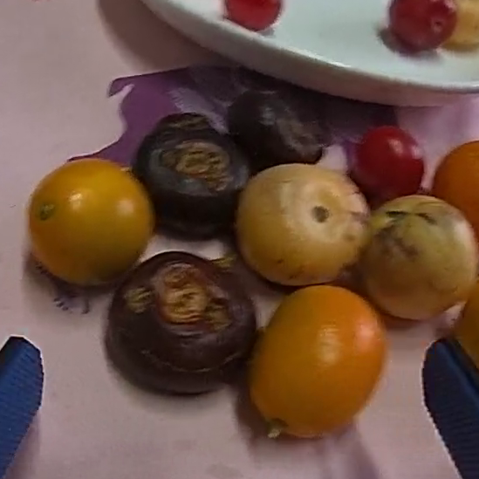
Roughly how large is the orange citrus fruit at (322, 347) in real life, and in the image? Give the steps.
Physical span ~ 4.0 cm
Edge pixels: (292, 435), (344, 288)
Span in the image = sqrt((344 - 292)**2 + (435 - 288)**2) = 156 px
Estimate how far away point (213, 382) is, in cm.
13.7
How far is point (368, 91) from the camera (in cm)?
22.0
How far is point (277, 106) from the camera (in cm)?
19.5
